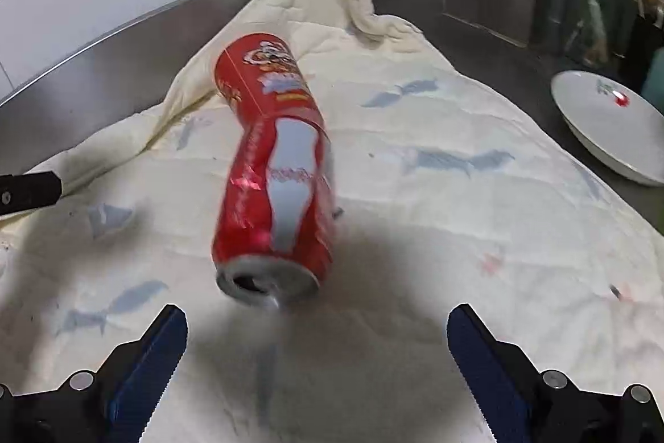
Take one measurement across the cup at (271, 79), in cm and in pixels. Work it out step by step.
Actual span ~ 6.3 cm
Edges: (227, 100), (298, 68)
Span in the image = sqrt((298 - 227)**2 + (100 - 68)**2) = 78 px
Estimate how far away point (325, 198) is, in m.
0.20
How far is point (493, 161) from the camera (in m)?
0.25
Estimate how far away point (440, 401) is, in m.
0.15
